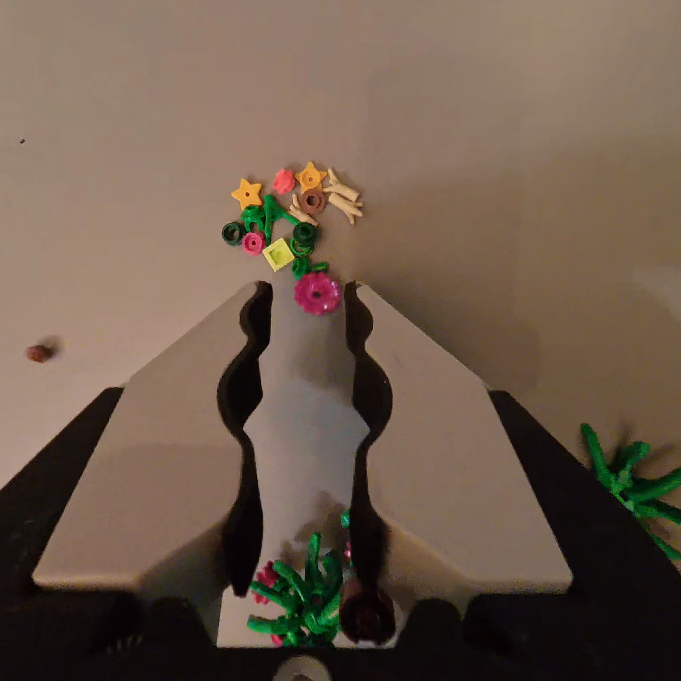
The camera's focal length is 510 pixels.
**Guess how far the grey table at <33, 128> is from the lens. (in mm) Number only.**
169

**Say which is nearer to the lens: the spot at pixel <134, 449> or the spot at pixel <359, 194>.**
spot at pixel <134, 449>

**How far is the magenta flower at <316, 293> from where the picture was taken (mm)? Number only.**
164

